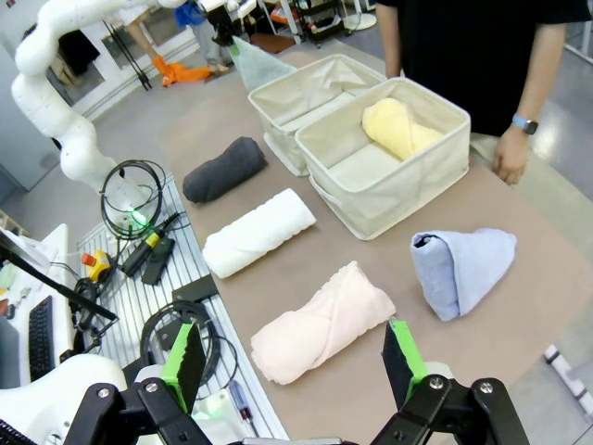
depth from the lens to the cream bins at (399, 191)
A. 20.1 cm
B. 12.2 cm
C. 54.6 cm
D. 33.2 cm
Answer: C
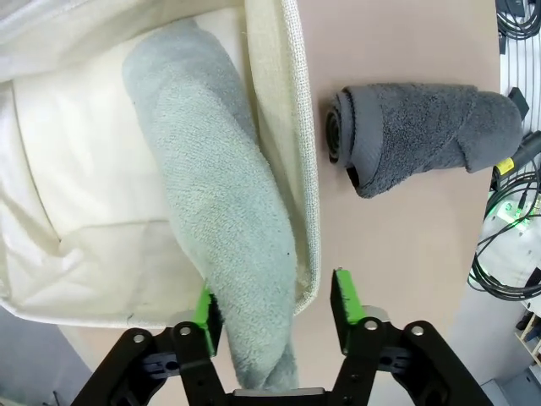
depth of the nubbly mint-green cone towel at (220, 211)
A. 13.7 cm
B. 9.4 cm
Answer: A
